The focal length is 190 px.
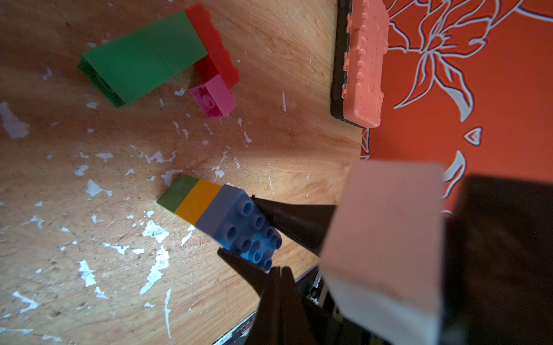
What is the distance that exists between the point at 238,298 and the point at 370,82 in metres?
0.450

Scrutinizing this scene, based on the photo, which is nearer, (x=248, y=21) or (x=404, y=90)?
(x=248, y=21)

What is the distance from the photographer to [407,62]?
571 millimetres

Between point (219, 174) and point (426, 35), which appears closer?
point (219, 174)

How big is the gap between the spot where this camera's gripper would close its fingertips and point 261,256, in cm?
4.6

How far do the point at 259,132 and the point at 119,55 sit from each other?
0.521 ft

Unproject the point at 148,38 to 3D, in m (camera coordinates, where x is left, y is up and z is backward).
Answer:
(0.089, 0.082, -0.131)

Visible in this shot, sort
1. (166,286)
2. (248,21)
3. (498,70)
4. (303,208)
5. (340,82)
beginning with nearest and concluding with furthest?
1. (303,208)
2. (166,286)
3. (248,21)
4. (340,82)
5. (498,70)

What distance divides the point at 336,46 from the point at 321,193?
0.283 meters

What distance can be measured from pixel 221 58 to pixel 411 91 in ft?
1.962

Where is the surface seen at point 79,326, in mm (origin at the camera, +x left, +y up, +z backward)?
(145, -109, -140)

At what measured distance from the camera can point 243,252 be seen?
12.2 cm

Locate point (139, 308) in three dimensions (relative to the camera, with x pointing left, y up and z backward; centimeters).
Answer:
(12.2, -11.5, -16.9)

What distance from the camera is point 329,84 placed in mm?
395

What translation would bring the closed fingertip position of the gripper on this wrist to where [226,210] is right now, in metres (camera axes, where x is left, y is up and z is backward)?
(0.032, 0.026, -0.019)

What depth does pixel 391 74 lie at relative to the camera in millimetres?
597

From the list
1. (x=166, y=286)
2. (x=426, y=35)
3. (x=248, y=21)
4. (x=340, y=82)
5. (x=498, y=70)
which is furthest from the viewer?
(x=426, y=35)

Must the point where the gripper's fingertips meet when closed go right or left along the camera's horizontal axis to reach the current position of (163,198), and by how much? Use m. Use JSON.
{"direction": "left", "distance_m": 0.103}

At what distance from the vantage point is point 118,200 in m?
0.151

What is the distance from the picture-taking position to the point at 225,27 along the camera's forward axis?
21.0 cm

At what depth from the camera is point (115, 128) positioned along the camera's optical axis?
0.147 m

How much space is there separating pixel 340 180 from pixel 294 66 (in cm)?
28.0

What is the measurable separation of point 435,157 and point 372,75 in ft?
0.985

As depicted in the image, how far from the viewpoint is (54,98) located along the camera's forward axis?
0.123 metres

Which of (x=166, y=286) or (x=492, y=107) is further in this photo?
(x=492, y=107)

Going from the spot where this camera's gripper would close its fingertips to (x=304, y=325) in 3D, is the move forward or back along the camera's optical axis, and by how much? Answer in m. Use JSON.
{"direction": "back", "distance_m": 0.034}

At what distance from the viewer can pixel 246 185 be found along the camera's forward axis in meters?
0.250
